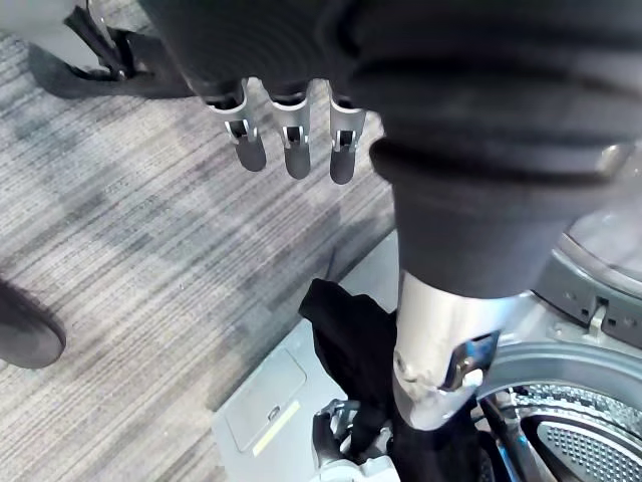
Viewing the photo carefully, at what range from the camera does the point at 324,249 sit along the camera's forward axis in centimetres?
56.4

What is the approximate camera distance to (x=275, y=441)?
42.6cm

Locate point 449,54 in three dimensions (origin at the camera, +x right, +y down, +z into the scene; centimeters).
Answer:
(1.8, -2.9, 4.5)

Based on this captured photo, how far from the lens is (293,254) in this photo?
530 mm

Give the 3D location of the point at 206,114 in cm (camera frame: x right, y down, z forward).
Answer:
(-16.1, -17.7, 39.9)

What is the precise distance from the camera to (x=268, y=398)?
48.0 cm

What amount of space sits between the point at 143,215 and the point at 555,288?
1.649 ft

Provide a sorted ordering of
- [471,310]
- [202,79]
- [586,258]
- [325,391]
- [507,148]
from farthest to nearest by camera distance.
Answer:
1. [325,391]
2. [586,258]
3. [471,310]
4. [202,79]
5. [507,148]

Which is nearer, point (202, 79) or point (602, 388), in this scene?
point (202, 79)

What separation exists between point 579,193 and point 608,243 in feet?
0.985

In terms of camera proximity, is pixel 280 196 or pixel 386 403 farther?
pixel 280 196

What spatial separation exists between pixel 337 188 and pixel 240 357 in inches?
13.70

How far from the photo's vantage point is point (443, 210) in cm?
6.2

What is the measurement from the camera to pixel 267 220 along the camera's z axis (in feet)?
1.594

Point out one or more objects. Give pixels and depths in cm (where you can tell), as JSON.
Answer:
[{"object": "black cloth", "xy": [346, 335]}, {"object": "washing machine", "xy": [262, 403], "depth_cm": 48.0}]

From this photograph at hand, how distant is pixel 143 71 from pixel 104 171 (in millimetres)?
125

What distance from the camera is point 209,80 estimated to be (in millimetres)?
73

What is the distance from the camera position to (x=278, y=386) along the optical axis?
48.6 cm
